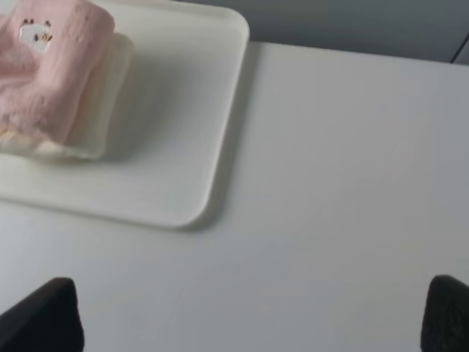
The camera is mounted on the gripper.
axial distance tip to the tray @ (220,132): 347 millimetres.
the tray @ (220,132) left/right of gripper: Left.
